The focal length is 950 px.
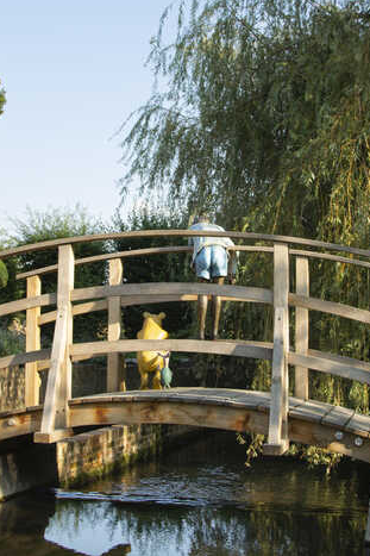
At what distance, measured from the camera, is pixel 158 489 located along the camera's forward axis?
1057cm

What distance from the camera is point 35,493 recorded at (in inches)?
397

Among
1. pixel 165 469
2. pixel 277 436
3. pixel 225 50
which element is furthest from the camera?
pixel 165 469

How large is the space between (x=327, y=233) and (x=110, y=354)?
2.26 meters

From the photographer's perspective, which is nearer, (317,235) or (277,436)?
(277,436)

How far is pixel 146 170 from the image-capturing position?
11.1 metres

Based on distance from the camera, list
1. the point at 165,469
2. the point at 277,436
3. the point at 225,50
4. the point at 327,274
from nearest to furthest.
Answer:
the point at 277,436, the point at 327,274, the point at 225,50, the point at 165,469

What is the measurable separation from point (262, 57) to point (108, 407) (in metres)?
4.21

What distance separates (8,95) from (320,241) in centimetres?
1261

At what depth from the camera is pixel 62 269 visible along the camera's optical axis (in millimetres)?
8306

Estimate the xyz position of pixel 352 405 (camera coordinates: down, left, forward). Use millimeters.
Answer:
(1167, -1544, 8771)

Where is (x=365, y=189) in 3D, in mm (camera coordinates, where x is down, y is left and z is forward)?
(-792, -1623, 8498)

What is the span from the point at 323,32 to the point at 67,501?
5447mm

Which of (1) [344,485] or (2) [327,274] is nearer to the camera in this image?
(2) [327,274]

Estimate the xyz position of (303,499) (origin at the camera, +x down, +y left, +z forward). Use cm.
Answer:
(235, -127, 1020)

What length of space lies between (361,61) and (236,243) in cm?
212

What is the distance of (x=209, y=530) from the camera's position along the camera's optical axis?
8.65 metres

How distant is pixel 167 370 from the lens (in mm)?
10062

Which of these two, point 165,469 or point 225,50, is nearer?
point 225,50

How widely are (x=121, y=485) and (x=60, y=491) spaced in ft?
3.04

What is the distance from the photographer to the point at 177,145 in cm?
1091

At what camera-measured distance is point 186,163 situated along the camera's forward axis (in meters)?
10.8

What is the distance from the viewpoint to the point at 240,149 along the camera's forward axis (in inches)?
400
